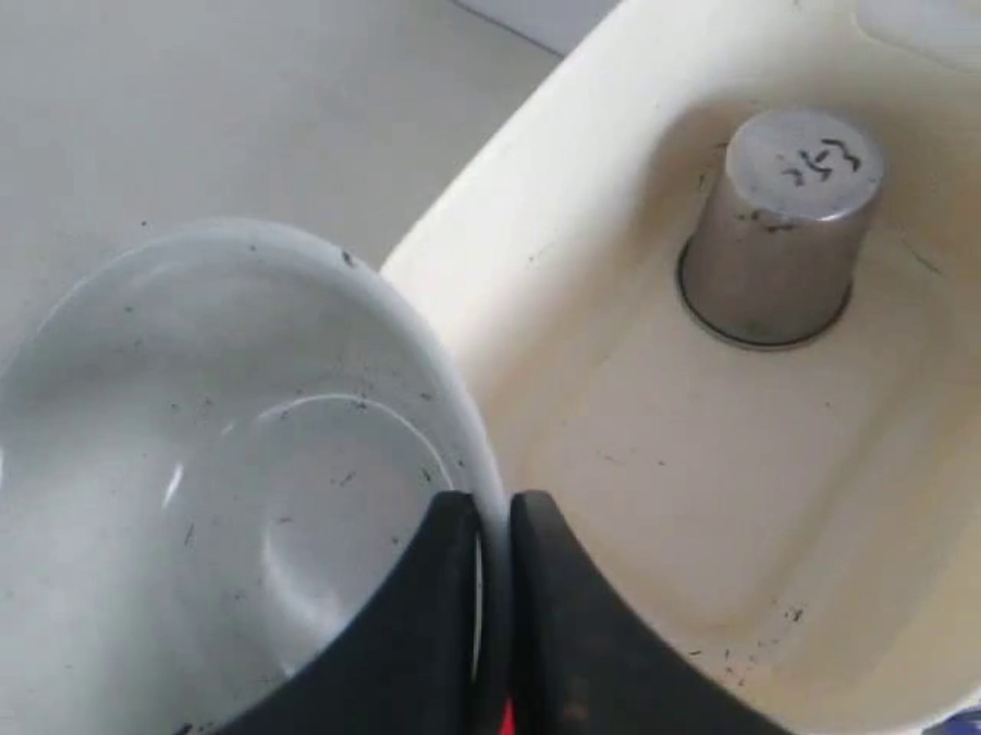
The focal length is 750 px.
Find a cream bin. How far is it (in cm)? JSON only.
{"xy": [644, 444], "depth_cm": 32.5}
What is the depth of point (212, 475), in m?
0.160
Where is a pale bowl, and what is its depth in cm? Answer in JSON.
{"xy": [213, 460], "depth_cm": 16.1}
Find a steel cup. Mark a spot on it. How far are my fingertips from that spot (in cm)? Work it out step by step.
Where the fingertips would meet: at (497, 549), depth ≈ 12.0 cm
Steel cup: at (782, 222), depth ≈ 28.2 cm
Ahead = object depth - fingertip depth = 28.2 - 12.0 = 16.2 cm
Right of the fingertips ≈ 10.8 cm
Down from the fingertips ≈ -7.6 cm
Distance = √(ahead² + right² + down²) = √(16.2² + 10.8² + (-7.6)²) = 20.9 cm
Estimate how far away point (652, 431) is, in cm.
32.7
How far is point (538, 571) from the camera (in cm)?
9.0
